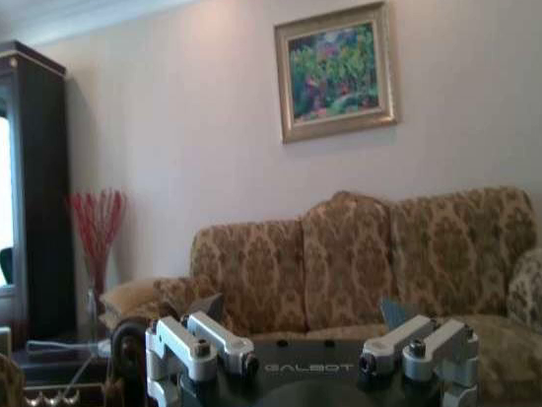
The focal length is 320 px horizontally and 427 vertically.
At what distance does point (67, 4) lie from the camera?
2.66 meters

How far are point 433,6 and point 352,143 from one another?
865mm

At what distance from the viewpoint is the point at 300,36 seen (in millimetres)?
2247

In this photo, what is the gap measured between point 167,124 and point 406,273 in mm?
1856

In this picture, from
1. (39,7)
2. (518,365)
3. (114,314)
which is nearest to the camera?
(518,365)

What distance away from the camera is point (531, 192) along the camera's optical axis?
191.0cm

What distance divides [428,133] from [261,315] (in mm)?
1386

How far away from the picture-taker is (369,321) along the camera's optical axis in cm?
173.8

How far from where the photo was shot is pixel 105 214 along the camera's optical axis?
2.49 meters

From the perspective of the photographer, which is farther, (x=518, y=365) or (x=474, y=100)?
(x=474, y=100)

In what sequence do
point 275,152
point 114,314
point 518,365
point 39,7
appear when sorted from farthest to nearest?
point 39,7
point 275,152
point 114,314
point 518,365

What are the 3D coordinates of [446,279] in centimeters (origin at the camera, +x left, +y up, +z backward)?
(-93.7, -30.3, -167.0)

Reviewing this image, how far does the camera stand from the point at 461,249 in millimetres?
1681

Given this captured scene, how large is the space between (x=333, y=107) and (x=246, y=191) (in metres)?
0.75

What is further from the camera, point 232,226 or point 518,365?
point 232,226

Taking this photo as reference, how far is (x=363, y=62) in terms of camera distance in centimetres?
215.9

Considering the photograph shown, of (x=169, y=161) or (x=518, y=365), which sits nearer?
(x=518, y=365)

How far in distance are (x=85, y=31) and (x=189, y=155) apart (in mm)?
1255

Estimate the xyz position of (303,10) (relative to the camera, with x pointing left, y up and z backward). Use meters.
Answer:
(-0.229, 1.036, -2.268)

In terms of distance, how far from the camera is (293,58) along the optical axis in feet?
7.40

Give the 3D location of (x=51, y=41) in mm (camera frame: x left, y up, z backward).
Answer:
(1862, 1030, -2752)

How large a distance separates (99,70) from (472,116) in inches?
110.05

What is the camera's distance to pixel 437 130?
6.745 feet
